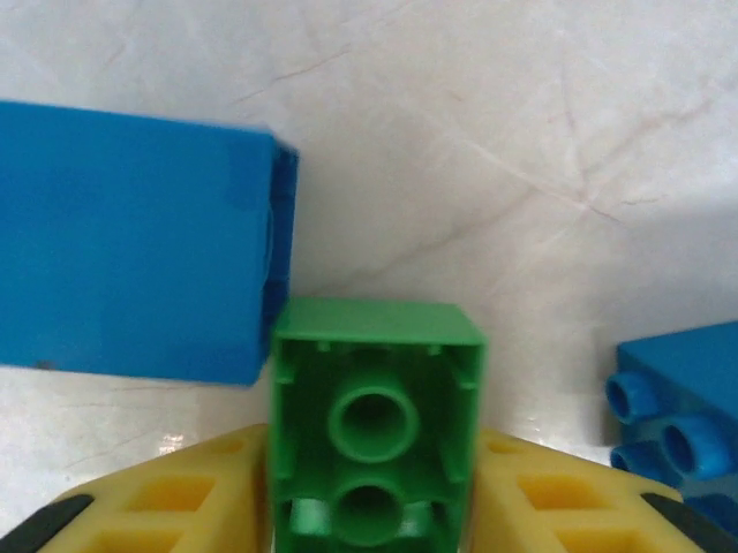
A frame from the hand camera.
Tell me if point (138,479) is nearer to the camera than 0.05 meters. No
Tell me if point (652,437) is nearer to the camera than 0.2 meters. Yes
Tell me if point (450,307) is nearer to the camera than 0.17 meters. Yes
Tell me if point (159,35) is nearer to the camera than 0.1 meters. Yes
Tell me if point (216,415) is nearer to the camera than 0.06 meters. No
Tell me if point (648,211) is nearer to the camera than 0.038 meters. No
